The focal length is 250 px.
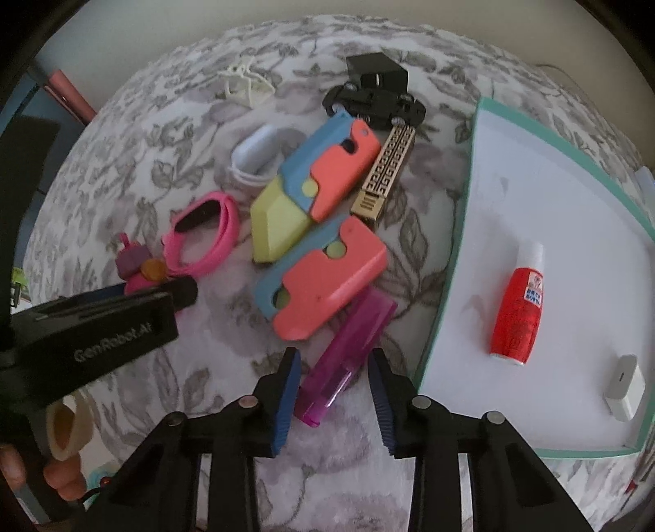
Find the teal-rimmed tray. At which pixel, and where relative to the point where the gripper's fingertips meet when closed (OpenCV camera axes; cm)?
[446, 295], offset (5.1, -3.3, -2.3)

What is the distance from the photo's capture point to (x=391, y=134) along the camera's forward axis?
0.141 m

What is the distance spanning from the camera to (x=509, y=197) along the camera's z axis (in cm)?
13.9

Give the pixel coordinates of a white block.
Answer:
(624, 387)

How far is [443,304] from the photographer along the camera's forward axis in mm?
109

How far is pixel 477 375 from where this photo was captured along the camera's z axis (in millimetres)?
122

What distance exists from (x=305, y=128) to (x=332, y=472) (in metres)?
0.246

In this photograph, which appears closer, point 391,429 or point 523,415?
point 391,429

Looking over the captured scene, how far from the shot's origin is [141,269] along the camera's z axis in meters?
0.127

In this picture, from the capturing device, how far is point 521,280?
111mm

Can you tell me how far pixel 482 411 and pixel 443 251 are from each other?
0.332 feet

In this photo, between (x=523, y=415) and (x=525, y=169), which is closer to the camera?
(x=523, y=415)

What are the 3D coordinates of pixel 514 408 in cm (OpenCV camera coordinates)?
(11.4, 7.5, 11.3)

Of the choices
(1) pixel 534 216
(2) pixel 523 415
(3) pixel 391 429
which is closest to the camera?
(3) pixel 391 429

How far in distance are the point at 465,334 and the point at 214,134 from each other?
0.866 feet

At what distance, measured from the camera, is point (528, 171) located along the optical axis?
5.52 inches

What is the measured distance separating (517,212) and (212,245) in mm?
208

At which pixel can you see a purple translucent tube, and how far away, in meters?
(348, 352), 0.126 meters

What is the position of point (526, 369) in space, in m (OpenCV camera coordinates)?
(0.121, 0.051, 0.116)

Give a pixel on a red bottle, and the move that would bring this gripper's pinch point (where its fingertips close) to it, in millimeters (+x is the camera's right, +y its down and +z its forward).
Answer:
[518,303], offset (99, -28, -22)

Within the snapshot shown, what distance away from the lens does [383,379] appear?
0.291 ft
